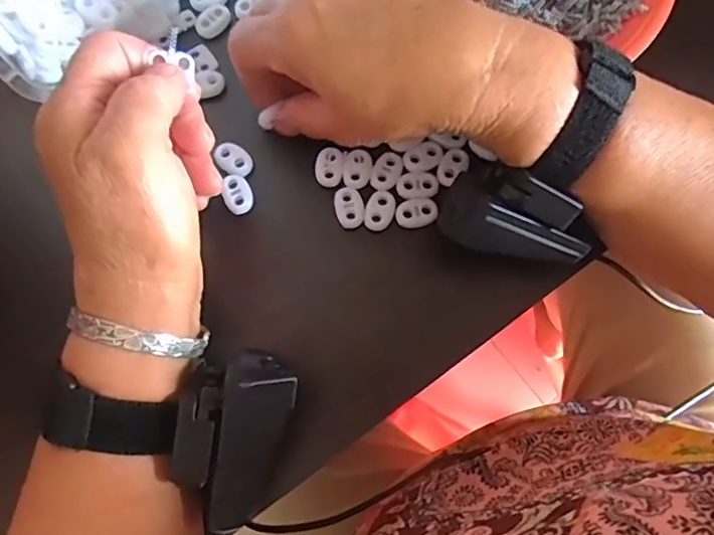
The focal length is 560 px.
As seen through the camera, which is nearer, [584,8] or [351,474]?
[584,8]

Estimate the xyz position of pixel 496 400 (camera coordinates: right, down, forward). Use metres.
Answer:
(0.254, 0.243, 1.028)

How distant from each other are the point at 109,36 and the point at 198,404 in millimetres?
149

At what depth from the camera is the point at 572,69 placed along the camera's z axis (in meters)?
0.232

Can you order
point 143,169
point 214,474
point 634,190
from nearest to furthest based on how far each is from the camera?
point 143,169 < point 214,474 < point 634,190

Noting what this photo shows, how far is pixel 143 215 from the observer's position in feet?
0.653

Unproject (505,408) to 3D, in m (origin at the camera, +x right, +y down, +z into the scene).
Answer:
(0.269, 0.257, 1.022)

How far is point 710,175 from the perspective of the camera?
24.0 cm

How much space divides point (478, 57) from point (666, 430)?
0.218m

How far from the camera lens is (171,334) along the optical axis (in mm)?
216

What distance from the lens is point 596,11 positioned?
1.047ft

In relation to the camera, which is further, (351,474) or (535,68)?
(351,474)

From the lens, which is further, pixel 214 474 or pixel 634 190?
pixel 634 190

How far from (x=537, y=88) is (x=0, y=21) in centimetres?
26.1

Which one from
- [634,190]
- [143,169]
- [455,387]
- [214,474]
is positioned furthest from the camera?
[455,387]

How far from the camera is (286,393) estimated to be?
223 mm

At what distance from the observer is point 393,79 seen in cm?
23.0

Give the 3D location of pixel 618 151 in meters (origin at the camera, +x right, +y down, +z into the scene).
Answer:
(0.111, -0.049, 0.238)

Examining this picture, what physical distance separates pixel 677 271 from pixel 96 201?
259 mm

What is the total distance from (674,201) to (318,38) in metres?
0.168

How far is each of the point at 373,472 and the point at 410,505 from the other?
5.66 inches

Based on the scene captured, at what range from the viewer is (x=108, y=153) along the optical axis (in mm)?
193

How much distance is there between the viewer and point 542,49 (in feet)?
0.753
